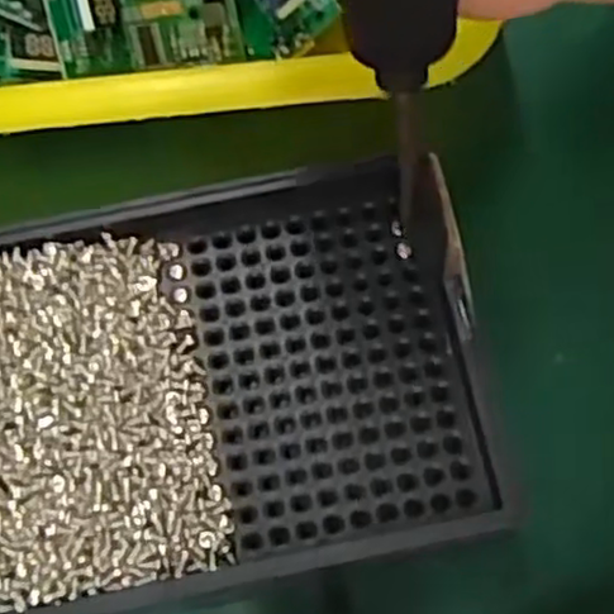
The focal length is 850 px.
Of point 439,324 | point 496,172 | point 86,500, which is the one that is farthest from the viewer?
point 496,172

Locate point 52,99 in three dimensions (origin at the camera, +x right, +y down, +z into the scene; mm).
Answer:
(-59, -47, 203)

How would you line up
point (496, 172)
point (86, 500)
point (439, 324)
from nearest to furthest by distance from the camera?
point (86, 500) → point (439, 324) → point (496, 172)

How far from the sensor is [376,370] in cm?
19.2

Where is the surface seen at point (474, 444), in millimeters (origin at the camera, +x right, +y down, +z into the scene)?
(37, 30, 185)

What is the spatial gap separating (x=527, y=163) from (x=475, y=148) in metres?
0.01

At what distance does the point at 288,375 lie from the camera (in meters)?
0.19

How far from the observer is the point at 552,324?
207 mm

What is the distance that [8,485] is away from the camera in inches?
6.81

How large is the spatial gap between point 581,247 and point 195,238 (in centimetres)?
9.6

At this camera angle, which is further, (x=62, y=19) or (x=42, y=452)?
(x=62, y=19)

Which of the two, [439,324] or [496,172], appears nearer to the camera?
[439,324]

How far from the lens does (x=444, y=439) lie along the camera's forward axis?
0.18 meters

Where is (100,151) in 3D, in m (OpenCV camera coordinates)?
(-0.048, -0.036, 0.202)

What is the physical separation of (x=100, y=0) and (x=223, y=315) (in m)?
0.08

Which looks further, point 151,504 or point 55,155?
point 55,155

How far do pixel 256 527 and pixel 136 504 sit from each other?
1.02 inches

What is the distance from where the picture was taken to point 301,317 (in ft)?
0.65

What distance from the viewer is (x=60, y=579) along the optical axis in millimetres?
169

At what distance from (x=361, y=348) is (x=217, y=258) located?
0.134 ft

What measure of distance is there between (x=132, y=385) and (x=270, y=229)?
50mm

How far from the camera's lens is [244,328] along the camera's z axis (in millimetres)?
197

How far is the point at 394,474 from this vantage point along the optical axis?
18.3cm
